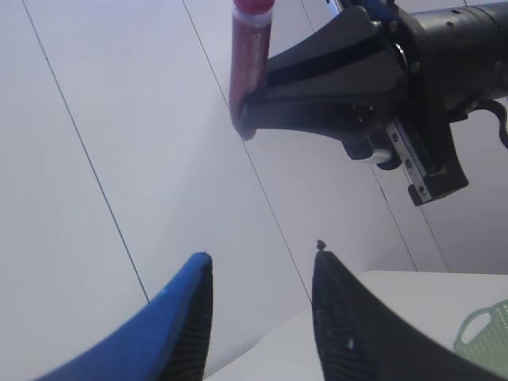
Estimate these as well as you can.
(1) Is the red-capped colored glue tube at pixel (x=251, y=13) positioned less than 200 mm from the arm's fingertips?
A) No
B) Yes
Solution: B
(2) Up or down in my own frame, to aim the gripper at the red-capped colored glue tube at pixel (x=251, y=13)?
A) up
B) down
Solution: A
